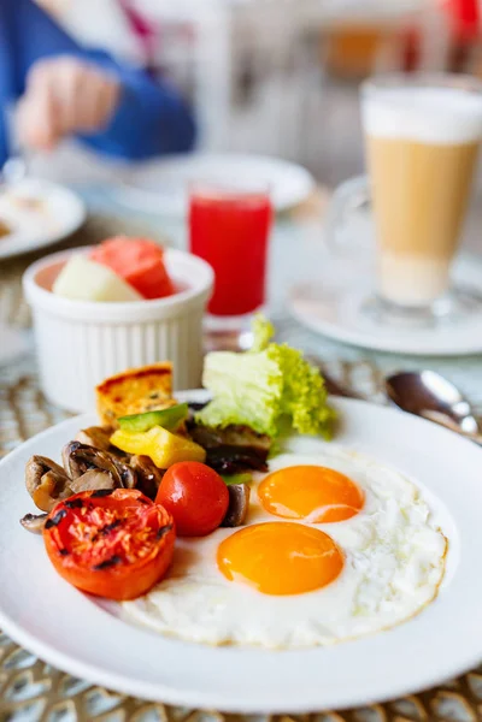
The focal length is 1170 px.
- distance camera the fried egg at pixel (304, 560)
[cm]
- That's 49.8cm.
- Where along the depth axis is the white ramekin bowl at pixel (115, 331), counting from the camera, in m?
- Roughly 0.643m.
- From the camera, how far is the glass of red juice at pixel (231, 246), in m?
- I'd say 0.790m.
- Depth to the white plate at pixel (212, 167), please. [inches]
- Roughly 43.5in.
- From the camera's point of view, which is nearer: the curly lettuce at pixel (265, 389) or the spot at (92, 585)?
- I'd say the spot at (92, 585).
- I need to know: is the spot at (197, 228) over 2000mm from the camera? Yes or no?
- No.
